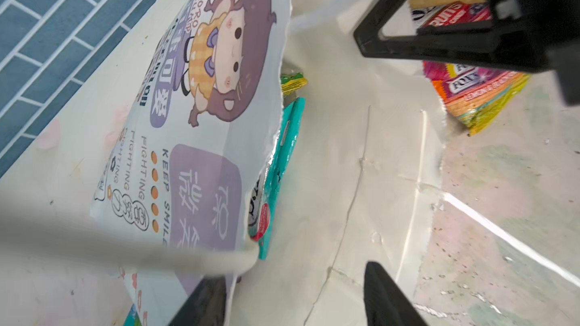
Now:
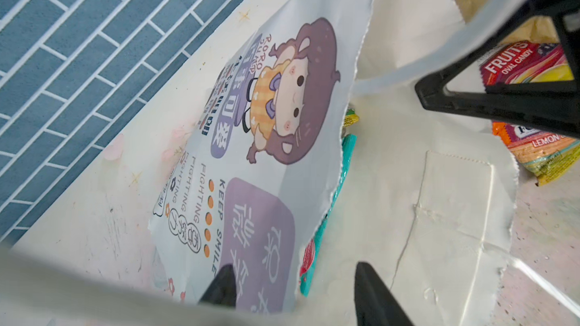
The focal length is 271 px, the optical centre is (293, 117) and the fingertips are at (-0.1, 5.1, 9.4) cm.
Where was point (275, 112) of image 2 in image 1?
[214, 69]
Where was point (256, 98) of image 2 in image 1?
[194, 58]
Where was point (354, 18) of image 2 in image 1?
out of view
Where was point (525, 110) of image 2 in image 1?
[449, 46]
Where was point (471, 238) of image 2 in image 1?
[409, 181]
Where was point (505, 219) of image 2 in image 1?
[436, 159]
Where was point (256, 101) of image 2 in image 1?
[195, 61]
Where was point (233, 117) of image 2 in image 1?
[172, 81]
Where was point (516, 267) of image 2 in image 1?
[450, 205]
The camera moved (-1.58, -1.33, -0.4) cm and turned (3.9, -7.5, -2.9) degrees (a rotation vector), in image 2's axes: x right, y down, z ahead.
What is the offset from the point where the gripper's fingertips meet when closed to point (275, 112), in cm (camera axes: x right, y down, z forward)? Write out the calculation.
In image 1: (214, 69)
Lens distortion: small
With the camera's turn undone = (214, 69) rotated by (-3.9, 7.5, 2.9) degrees = (254, 86)
Parallax in y = 86 − 112 = -26 px
Pixels from centre = 86 − 117 = -31 px
Depth = (focal length × move down − pixels from centre × move ahead) ÷ parallax = (271 × (-1.33) − (-31) × (-0.4)) ÷ (-26) = (-360.43 − 12.4) ÷ (-26) = -372.83 ÷ (-26) = 14.3 cm
Right of the camera = (x − centre x) × depth ÷ focal length = (275 − 293) × 14.3 ÷ 271 = -0.9 cm
Down from the camera = (y − centre y) × depth ÷ focal length = (112 − 117) × 14.3 ÷ 271 = -0.3 cm
Offset = (right, down, depth) − fingertips = (-0.9, -0.3, 14.3) − (-0.1, 5.1, 9.4) = (-0.8, -5.4, 4.9) cm
Would closing now pinch that exact spot? no
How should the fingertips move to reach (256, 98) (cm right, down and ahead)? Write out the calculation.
In image 1: (194, 58)
Lens distortion: small
With the camera's turn undone = (194, 58) rotated by (-3.9, 7.5, 2.9) degrees = (236, 75)
Parallax in y = 75 − 98 = -23 px
Pixels from centre = 75 − 117 = -42 px
Depth = (focal length × move down − pixels from centre × move ahead) ÷ parallax = (271 × (-1.33) − (-42) × (-0.4)) ÷ (-23) = (-360.43 − 16.8) ÷ (-23) = -377.23 ÷ (-23) = 16.4 cm
Right of the camera = (x − centre x) × depth ÷ focal length = (256 − 293) × 16.4 ÷ 271 = -2.2 cm
Down from the camera = (y − centre y) × depth ÷ focal length = (98 − 117) × 16.4 ÷ 271 = -1.1 cm
Offset = (right, down, depth) − fingertips = (-2.2, -1.1, 16.4) − (-0.1, 5.1, 9.4) = (-2.1, -6.2, 7.0) cm
Would closing now pinch that exact spot? no
